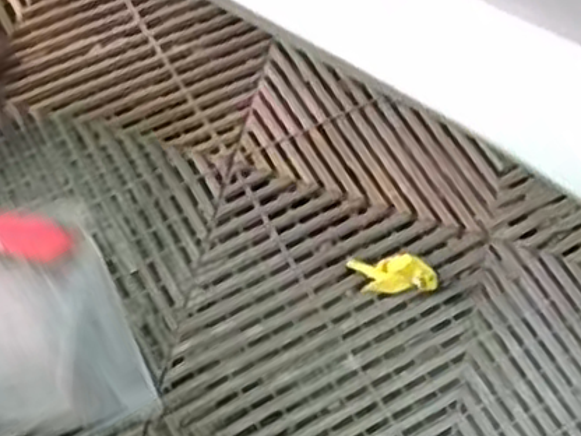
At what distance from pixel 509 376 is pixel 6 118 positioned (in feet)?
1.386

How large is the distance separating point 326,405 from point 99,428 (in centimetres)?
15.7

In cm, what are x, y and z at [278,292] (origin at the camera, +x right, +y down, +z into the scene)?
(-0.9, 5.5, 68.4)

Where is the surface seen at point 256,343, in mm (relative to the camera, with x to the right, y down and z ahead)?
(-24, 89, 666)

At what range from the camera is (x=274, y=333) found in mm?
671

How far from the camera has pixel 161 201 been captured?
70.5cm

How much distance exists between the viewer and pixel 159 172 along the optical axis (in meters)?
0.715

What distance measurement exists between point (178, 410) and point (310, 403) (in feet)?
0.303

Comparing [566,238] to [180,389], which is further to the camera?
[566,238]

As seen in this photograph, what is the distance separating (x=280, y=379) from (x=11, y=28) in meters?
0.364

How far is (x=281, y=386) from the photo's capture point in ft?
2.147

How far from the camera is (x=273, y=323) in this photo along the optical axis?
67.4 cm

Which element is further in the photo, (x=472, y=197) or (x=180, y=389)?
(x=472, y=197)

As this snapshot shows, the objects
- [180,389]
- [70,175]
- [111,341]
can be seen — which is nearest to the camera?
[111,341]

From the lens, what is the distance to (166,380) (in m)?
0.647

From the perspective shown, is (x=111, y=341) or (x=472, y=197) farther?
(x=472, y=197)

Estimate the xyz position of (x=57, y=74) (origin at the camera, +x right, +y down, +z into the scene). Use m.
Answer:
(-0.188, -0.116, 0.747)

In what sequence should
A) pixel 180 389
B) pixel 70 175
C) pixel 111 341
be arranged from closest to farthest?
1. pixel 111 341
2. pixel 180 389
3. pixel 70 175

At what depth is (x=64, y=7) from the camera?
0.777 metres

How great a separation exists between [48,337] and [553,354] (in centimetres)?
47.2

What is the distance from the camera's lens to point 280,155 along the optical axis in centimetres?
72.9

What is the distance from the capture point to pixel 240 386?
0.651 meters

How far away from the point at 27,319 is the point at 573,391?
0.478 metres
